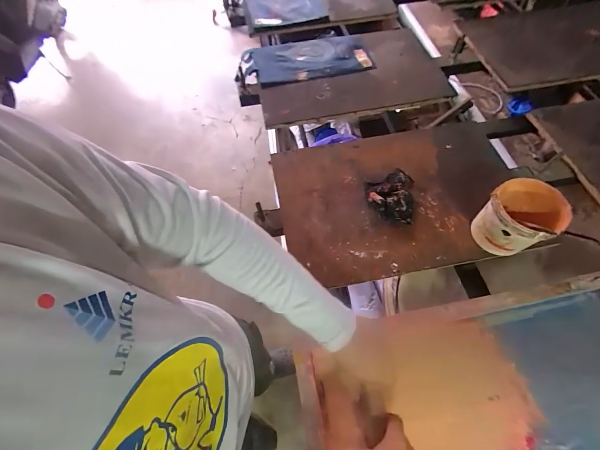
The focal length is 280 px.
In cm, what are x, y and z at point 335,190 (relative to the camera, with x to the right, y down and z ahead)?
(9.1, -8.9, 71.6)

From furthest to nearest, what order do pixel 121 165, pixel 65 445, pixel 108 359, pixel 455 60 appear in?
pixel 455 60 > pixel 121 165 > pixel 108 359 > pixel 65 445

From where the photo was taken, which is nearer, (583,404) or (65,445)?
(65,445)

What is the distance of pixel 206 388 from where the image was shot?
337 mm

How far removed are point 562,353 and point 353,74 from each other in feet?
3.11

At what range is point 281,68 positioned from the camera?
1.01 meters

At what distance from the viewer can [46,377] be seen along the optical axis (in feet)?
0.52

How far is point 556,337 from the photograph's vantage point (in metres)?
0.54

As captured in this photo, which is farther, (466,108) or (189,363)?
(466,108)

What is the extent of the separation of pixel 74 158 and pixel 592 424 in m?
0.81

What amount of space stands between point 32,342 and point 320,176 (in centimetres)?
64.3

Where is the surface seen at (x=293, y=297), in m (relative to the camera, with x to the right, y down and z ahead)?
(-0.009, 0.099, 0.385)

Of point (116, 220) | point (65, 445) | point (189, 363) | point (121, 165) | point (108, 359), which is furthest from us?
point (189, 363)

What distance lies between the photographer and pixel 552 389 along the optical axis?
1.635 feet

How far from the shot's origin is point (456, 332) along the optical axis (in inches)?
21.18

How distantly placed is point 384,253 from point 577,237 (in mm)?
1249

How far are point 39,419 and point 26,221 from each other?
0.375ft

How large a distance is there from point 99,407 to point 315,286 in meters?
0.27

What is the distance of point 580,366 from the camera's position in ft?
1.69

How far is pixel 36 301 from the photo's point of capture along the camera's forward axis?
165 mm

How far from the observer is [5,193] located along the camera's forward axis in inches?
6.58

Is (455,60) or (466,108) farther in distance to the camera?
(466,108)

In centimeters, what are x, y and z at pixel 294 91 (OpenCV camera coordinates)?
(-1.6, -42.3, 89.4)
